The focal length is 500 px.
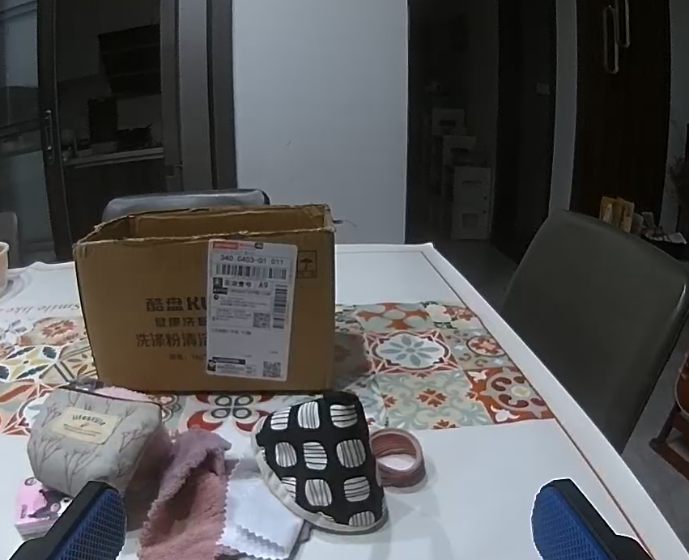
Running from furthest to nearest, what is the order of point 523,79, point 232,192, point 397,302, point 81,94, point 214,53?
point 81,94 → point 523,79 → point 214,53 → point 232,192 → point 397,302

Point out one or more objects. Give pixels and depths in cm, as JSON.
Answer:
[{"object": "open cardboard box", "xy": [211, 307], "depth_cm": 41.2}, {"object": "pink tissue pack", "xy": [41, 502], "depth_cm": 26.0}, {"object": "black-and-white patterned mitt", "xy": [325, 457], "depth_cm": 27.9}, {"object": "pink cloth", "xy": [183, 510], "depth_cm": 29.0}, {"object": "small white cloth", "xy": [260, 530], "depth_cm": 26.9}, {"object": "grey fabric pouch", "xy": [94, 433], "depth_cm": 28.7}]

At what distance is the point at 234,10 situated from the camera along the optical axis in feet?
4.846

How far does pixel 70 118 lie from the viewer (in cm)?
344.6

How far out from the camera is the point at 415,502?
313 millimetres

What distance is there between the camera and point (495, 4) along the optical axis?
10.702 feet

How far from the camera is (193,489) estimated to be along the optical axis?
303 millimetres

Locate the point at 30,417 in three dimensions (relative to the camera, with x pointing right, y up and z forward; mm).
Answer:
(-298, -123, 392)

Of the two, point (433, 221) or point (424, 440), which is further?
point (433, 221)

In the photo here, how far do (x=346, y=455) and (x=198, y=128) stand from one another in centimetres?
166.7

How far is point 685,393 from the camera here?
1299 millimetres

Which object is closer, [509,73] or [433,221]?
[509,73]

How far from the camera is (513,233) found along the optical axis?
342.4cm

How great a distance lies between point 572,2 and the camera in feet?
7.326

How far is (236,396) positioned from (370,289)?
0.318 m

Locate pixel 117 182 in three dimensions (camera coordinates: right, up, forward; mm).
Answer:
(-1673, 764, 3418)

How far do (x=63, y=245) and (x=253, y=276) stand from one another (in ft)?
5.654

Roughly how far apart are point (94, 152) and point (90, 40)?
922mm
